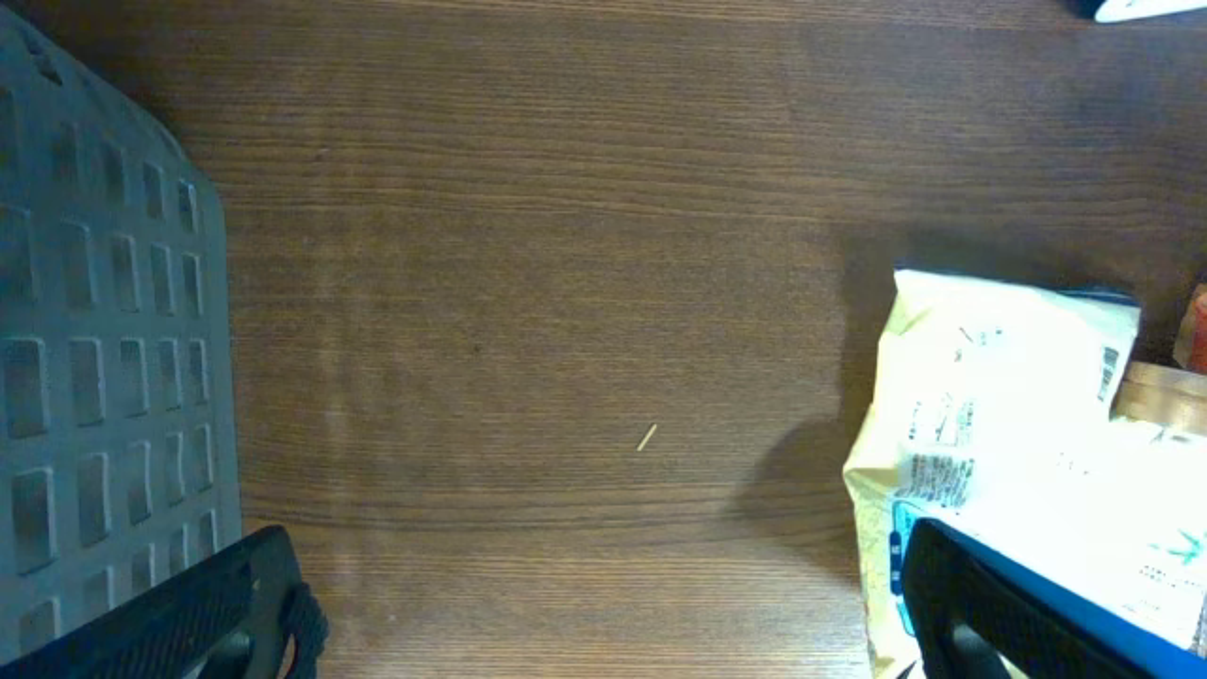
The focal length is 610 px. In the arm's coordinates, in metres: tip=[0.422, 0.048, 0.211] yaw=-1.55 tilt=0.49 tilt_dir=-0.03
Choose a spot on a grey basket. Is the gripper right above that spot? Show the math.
Grey basket: pixel (119, 474)
Where the gripper would land: (594, 420)
Error right in the image ≈ -0.170 m
Error up in the image ≈ -0.011 m
Image right, in the arm's axes = (cos(yaw), sin(yaw)) = (cos(-1.55), sin(-1.55)) = (0.021, -1.000)
Image up, in the arm's axes = (-sin(yaw), cos(yaw)) = (1.000, 0.021)
Move = error right * image right + error up * image up = -0.170 * (0.021, -1.000) + (-0.011) * (1.000, 0.021) = (-0.015, 0.170) m
New position = tip + move = (0.422, 0.048) + (-0.015, 0.170) = (0.407, 0.218) m
Length of the move = sqrt((-0.015)^2 + 0.170^2) = 0.171 m
Lined up (within 0.02 m)? 0.171 >= 0.02, so no
